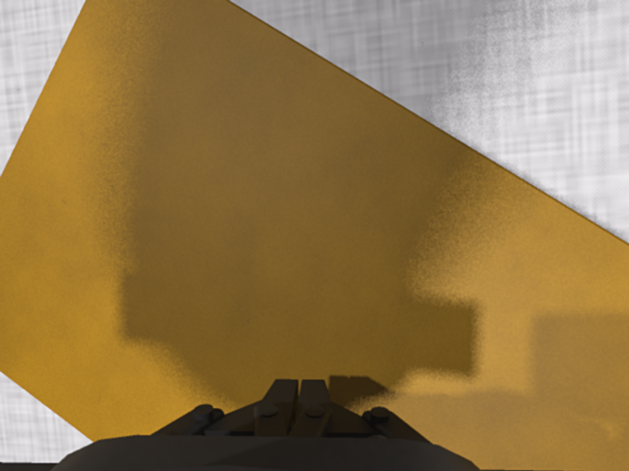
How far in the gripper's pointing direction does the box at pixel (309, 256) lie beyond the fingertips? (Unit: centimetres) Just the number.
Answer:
2.9
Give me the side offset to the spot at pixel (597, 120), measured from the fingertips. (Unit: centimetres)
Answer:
right: 12.4
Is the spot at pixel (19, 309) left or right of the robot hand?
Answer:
left
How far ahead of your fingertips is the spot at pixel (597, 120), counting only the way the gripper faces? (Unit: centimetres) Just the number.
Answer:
8.2
